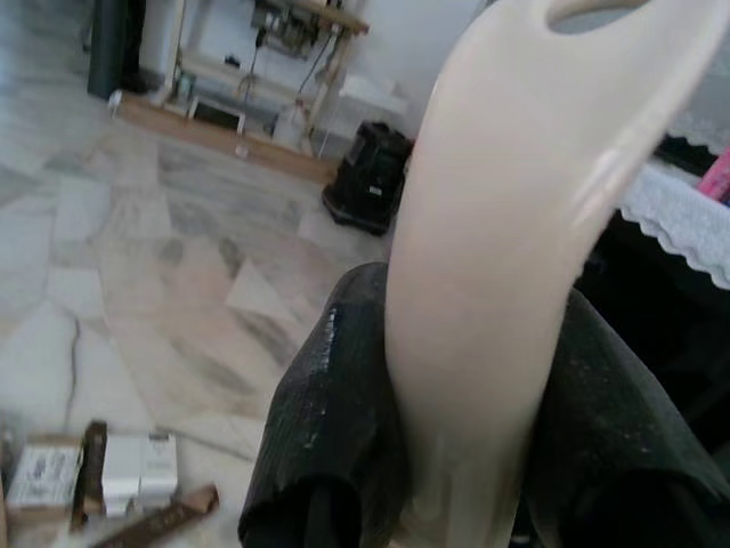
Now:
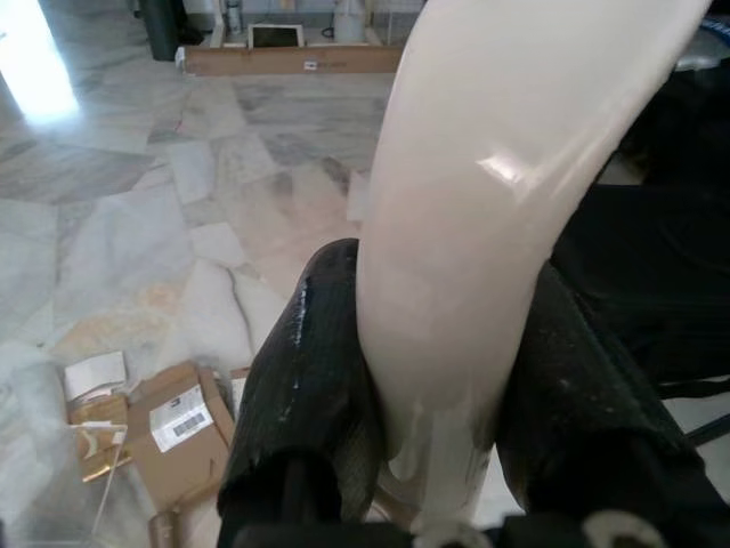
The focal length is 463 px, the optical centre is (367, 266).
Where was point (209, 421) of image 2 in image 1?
out of view
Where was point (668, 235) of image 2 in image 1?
hidden
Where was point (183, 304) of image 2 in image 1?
[5, 345]
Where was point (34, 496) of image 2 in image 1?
out of view
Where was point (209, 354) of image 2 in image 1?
[10, 410]
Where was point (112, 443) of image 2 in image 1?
out of view
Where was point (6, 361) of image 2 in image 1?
out of view
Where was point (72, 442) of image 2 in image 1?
out of view
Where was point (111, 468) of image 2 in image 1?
out of view
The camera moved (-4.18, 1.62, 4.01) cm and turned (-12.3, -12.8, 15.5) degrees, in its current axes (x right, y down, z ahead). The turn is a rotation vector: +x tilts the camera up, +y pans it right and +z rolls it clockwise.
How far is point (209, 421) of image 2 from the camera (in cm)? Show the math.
Match in image 1: out of view, so can't triangulate
Depth by eye ~ 75.9 cm
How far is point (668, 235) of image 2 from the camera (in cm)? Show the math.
Match in image 1: hidden, so can't triangulate
Depth by eye ~ 88.3 cm
